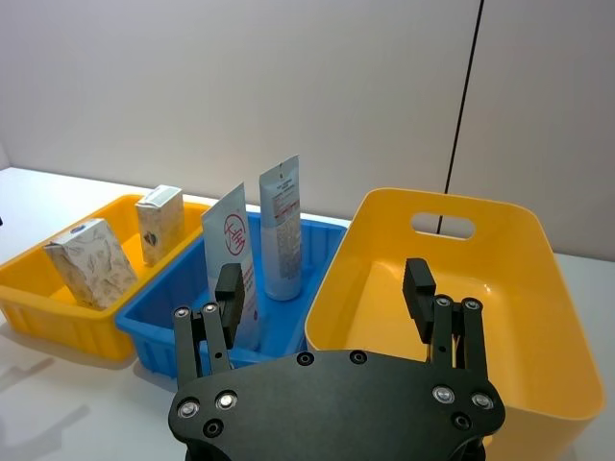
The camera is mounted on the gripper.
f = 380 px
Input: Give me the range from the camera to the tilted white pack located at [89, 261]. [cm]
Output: 39.9 centimeters
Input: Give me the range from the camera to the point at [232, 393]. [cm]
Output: 11.4 centimeters
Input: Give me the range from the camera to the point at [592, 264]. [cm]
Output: 52.0 centimeters
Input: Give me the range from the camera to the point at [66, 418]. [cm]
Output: 33.8 centimeters
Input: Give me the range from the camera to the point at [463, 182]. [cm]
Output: 52.6 centimeters
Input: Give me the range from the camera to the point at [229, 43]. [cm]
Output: 54.1 centimeters
